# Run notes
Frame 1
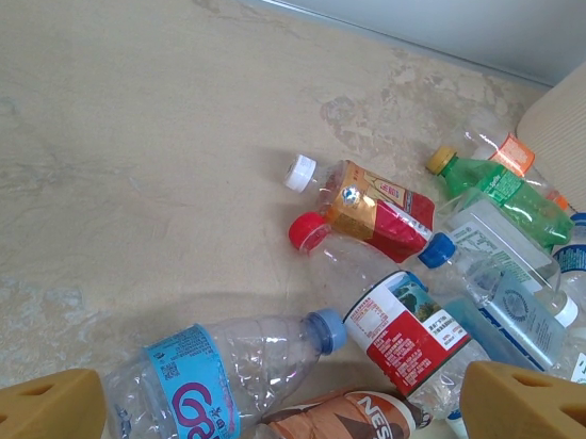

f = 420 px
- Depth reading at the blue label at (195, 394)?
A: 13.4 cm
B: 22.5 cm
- B
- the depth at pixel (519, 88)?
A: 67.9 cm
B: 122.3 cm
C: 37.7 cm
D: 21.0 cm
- A
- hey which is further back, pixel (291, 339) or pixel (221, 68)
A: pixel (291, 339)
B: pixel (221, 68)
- B
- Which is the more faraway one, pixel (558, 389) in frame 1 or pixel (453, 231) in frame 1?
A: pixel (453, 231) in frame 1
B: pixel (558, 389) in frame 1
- A
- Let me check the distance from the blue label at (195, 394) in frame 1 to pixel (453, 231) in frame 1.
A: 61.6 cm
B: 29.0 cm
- B
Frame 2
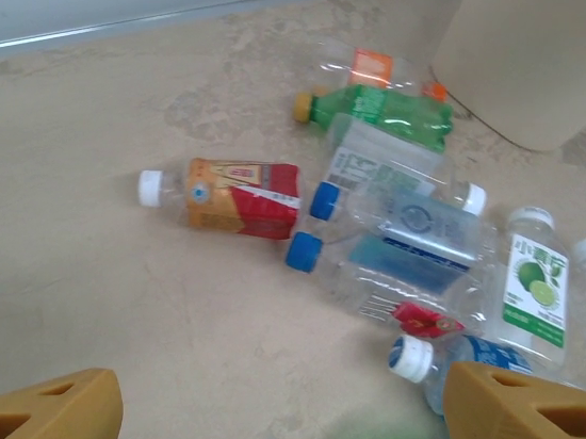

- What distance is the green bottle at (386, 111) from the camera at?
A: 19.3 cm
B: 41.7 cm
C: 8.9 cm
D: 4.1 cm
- B
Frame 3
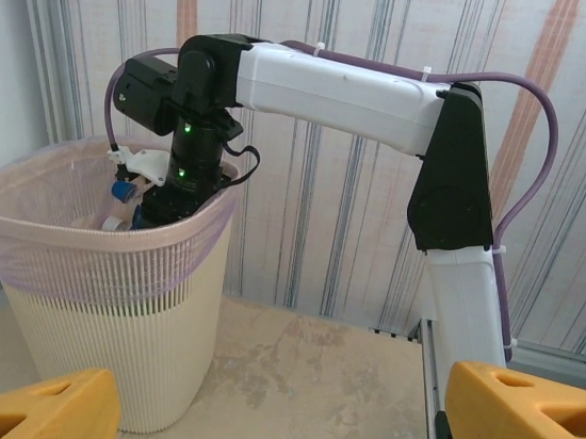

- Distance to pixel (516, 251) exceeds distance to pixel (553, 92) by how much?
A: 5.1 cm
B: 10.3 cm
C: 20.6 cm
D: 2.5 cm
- B
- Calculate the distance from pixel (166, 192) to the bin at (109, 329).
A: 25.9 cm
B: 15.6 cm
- B
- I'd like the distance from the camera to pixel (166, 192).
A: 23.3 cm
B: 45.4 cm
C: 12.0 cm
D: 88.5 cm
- B
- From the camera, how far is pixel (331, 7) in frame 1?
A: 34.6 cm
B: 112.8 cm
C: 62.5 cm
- C
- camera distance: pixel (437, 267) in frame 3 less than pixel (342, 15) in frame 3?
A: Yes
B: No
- A
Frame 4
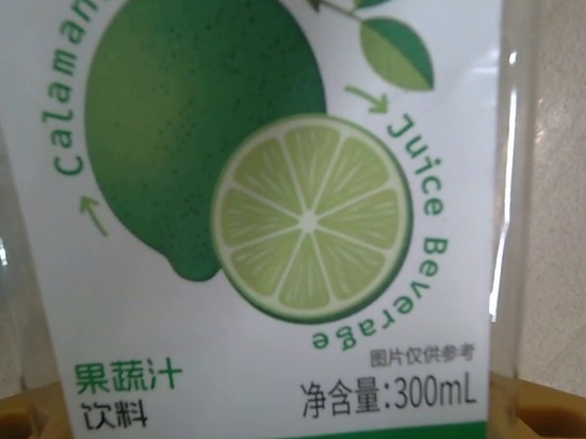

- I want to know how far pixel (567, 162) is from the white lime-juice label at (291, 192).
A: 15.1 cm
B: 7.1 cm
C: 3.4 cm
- B
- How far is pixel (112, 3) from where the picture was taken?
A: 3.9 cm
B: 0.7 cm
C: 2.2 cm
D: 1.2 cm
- A
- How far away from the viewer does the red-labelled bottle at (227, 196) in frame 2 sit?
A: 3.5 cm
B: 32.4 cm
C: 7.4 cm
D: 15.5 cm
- B
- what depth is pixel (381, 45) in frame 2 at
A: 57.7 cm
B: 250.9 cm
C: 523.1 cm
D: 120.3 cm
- A
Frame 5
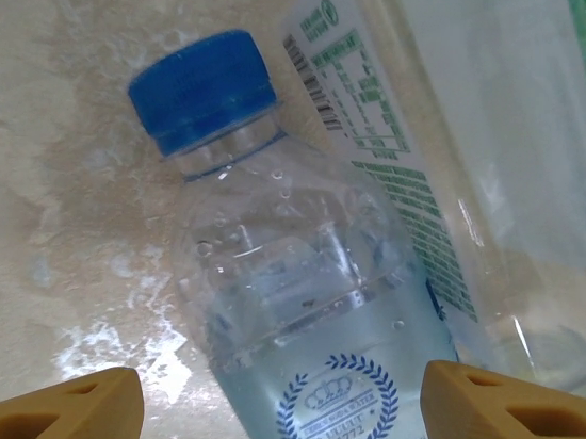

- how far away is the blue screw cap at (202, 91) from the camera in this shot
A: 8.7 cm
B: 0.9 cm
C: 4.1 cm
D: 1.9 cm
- A
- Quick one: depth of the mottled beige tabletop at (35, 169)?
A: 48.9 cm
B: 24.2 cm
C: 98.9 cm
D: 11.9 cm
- D
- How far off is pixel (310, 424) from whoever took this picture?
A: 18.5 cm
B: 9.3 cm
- B
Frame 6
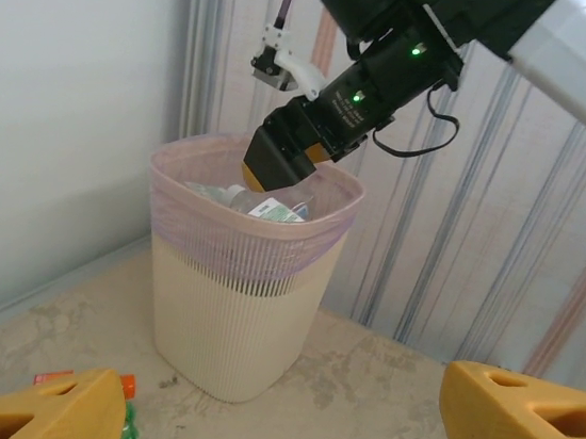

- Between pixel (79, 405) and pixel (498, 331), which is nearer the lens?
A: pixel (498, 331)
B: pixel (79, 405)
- B
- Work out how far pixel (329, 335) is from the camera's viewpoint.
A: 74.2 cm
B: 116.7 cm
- A
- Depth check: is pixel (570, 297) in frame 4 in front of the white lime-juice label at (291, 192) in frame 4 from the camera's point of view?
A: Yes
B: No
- B
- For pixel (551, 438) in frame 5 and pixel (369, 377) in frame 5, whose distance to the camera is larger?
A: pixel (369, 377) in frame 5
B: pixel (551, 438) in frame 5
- A
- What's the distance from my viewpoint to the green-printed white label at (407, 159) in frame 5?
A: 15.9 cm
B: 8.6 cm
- B
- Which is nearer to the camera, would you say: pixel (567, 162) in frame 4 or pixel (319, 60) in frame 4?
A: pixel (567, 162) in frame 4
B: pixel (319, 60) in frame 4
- B
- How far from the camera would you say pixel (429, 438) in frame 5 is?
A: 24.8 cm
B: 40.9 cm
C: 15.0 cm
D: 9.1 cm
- D
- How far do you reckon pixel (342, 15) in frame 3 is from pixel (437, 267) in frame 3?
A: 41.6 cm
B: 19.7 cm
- A
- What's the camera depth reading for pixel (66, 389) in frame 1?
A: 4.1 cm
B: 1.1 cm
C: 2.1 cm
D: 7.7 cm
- D
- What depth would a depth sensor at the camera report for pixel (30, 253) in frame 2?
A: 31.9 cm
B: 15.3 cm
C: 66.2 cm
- A
